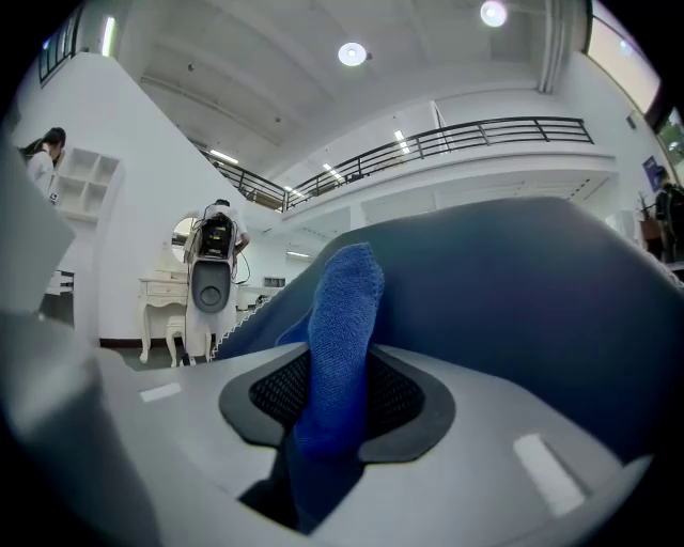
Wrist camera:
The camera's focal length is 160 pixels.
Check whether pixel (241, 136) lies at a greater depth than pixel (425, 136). Yes.
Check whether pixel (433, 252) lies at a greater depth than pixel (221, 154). No.
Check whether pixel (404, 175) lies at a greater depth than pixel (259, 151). No.
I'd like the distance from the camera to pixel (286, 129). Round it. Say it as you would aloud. Four hundred twenty-one centimetres.
